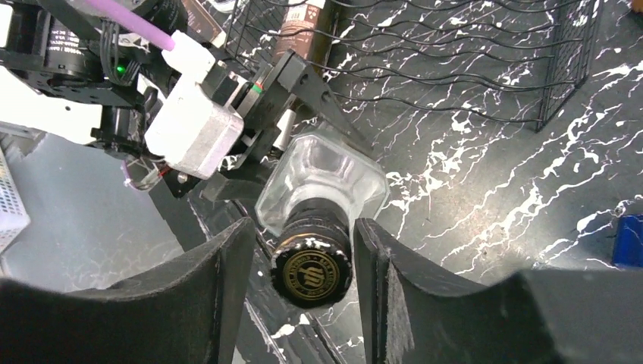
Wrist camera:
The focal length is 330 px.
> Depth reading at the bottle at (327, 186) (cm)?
The depth is 17.7 cm.
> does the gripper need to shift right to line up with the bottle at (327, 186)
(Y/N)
Y
